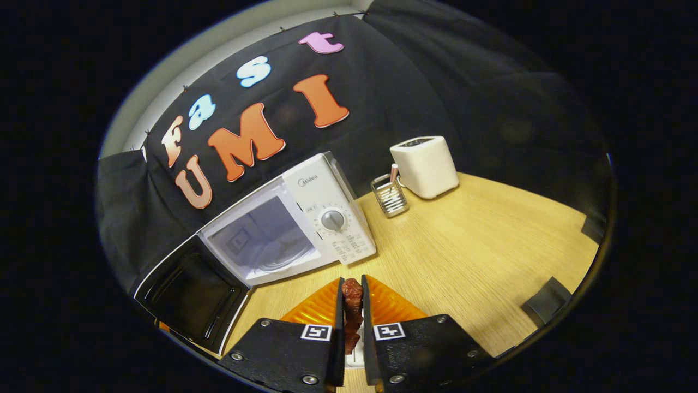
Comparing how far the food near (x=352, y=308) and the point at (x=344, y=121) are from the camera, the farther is the point at (x=344, y=121).
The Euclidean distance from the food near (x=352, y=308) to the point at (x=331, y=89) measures 79.4 cm.
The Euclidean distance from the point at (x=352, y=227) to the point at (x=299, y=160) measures 50.0 cm.
